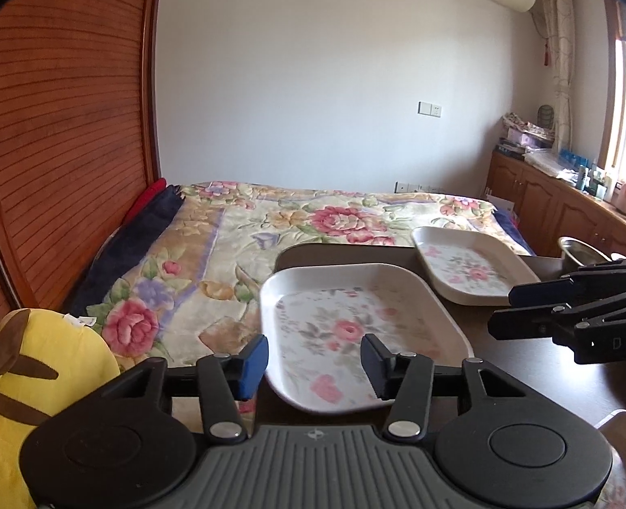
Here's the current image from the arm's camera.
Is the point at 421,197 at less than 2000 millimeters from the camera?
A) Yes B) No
A) Yes
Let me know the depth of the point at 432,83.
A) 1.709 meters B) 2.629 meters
A) 1.709 meters
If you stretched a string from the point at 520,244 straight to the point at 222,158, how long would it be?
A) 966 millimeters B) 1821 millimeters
B) 1821 millimeters
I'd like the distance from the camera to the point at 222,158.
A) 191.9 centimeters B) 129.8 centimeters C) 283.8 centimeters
A) 191.9 centimeters
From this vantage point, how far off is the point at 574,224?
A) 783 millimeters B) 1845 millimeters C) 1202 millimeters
C) 1202 millimeters
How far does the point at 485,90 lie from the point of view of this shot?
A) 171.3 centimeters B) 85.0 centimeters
A) 171.3 centimeters
